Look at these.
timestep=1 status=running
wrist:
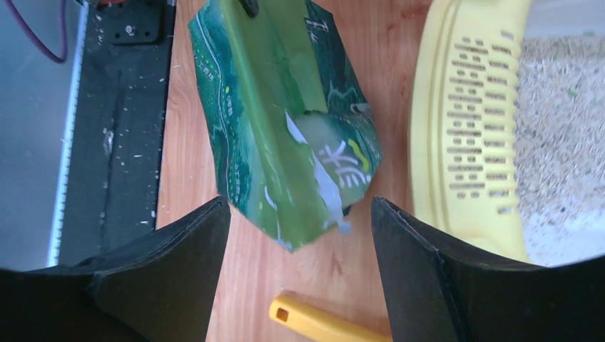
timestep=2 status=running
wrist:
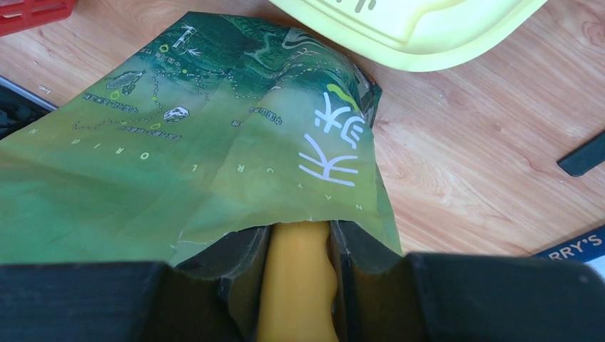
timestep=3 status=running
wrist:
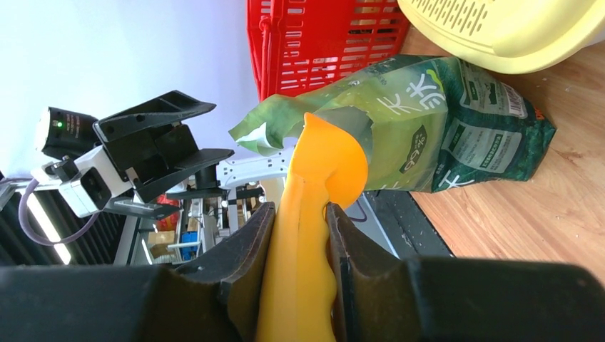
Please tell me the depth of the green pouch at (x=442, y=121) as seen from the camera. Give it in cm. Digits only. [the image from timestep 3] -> 27.0
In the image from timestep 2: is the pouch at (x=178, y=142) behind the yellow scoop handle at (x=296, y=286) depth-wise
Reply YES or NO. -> YES
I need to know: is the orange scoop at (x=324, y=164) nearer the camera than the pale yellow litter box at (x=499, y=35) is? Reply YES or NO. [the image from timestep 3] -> YES
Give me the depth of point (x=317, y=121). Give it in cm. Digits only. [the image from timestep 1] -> 18.8
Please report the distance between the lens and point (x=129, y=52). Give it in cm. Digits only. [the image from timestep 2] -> 33.8
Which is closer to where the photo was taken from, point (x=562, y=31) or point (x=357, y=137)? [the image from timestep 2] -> point (x=357, y=137)
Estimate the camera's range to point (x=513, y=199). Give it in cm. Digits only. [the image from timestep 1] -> 21.8
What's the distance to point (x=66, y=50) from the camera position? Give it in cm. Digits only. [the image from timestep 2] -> 35.3
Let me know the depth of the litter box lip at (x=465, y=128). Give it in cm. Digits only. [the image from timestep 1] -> 22.1
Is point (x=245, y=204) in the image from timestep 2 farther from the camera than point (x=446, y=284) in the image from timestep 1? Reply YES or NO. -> YES
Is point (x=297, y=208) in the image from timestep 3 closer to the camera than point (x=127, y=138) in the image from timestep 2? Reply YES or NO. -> YES
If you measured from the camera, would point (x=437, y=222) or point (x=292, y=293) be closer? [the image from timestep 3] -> point (x=292, y=293)
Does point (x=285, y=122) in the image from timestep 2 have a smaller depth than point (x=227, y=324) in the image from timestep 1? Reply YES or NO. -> YES
